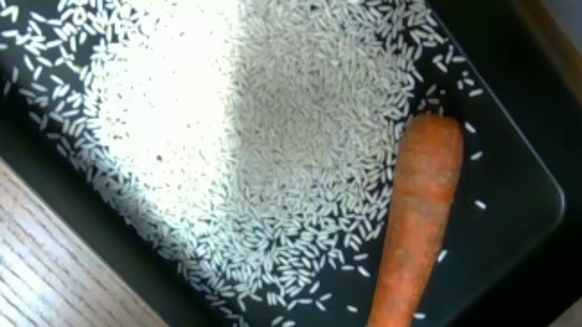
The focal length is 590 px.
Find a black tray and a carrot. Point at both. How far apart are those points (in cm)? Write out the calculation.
Black tray: pixel (521, 266), depth ≈ 29.1 cm
Carrot: pixel (430, 162), depth ≈ 24.8 cm
Difference in the image plane ≈ 7.4 cm
Depth difference = 29.1 − 24.8 = 4.3 cm
Distance = √(difference in the image plane² + depth difference²) = √(7.4² + 4.3²) = 8.6 cm
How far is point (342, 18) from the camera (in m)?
0.257
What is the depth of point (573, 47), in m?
0.275
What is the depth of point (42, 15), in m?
0.241
